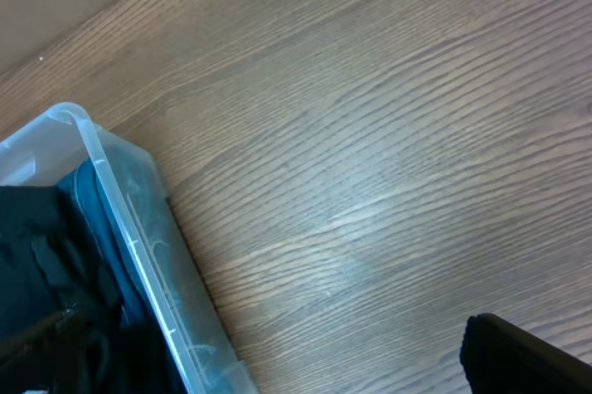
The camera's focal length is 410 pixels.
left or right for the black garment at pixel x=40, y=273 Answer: Left.
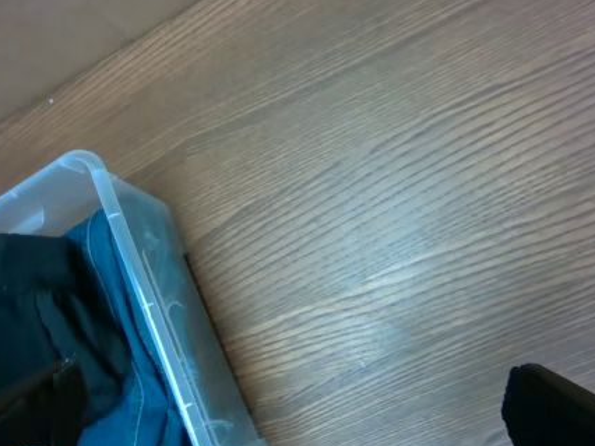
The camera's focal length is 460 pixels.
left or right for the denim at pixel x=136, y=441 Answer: Left.
